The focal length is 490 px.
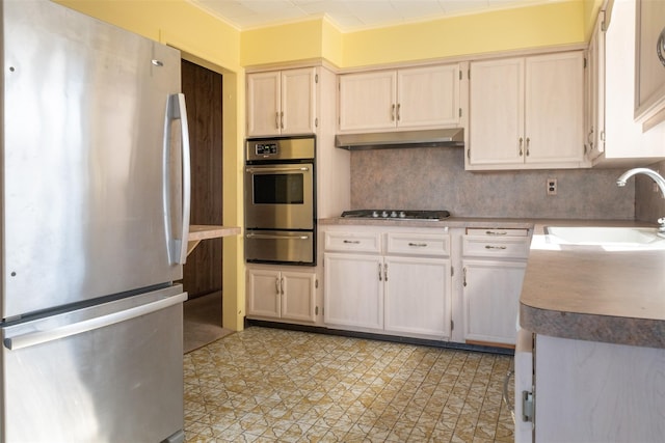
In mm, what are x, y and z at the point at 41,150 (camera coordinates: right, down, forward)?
(-899, -218, 1513)

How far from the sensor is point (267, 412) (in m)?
2.43

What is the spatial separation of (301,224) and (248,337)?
3.16 feet

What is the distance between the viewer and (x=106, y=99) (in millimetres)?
1723

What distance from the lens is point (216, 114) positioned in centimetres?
568

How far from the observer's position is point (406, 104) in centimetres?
378

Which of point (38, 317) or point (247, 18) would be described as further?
point (247, 18)

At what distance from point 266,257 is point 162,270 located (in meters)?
1.98

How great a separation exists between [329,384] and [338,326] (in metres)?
1.01

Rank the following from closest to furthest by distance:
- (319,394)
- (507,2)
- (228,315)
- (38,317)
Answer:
(38,317) < (319,394) < (507,2) < (228,315)

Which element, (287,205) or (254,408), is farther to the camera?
(287,205)

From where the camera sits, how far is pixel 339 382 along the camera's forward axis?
9.27 ft

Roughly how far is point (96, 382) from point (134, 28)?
2.09 metres

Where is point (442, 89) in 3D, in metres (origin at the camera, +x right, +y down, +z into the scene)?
(0.82, -0.99, 3.68)

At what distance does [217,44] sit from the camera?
3.69m

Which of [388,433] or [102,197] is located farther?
[388,433]

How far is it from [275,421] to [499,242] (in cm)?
188

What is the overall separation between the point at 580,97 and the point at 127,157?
297cm

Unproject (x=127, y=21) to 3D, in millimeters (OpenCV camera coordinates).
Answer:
(-1188, -1161, 2838)

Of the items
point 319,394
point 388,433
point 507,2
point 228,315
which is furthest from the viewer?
point 228,315

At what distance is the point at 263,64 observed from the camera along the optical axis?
3926 mm

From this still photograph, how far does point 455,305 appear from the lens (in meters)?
3.44

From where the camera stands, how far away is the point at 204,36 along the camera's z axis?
139 inches
